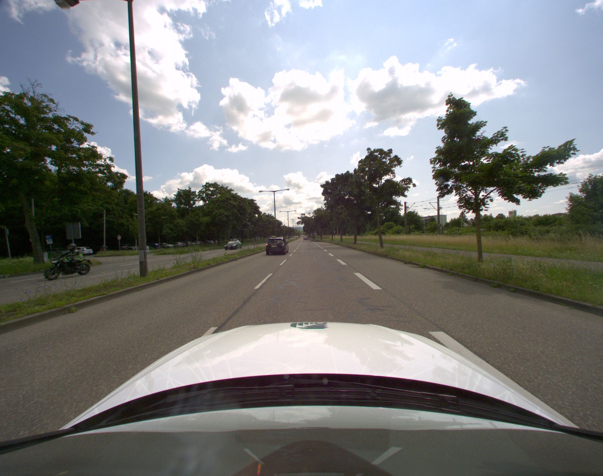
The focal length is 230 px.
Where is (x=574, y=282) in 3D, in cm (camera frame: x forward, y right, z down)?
(544, 647, 109)

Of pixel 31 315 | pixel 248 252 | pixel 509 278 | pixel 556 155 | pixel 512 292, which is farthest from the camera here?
pixel 248 252

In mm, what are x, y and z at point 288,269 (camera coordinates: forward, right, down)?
(10792, -834, 1547)

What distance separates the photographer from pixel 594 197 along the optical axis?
57.9ft

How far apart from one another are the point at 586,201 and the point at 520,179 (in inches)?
725

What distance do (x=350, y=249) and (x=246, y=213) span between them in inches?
1155

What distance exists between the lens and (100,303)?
5444 millimetres

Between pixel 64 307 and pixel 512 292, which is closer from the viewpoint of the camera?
pixel 64 307

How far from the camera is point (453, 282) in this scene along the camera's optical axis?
728cm

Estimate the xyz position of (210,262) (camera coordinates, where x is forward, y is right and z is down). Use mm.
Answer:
(12414, -5221, 1375)

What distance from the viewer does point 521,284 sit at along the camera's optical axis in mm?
6093

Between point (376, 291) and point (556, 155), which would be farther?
point (556, 155)

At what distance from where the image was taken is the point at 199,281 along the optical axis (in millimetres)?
8286

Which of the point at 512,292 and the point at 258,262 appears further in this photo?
the point at 258,262

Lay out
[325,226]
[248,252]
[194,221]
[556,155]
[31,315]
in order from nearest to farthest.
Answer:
1. [31,315]
2. [556,155]
3. [248,252]
4. [194,221]
5. [325,226]

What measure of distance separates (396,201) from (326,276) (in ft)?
49.7

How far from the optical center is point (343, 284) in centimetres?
729

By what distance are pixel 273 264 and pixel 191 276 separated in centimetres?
459

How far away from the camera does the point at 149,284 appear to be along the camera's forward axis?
7152 millimetres

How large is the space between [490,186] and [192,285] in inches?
433

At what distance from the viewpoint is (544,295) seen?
209 inches

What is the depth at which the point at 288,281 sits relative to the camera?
25.7ft

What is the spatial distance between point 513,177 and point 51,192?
27.2 m
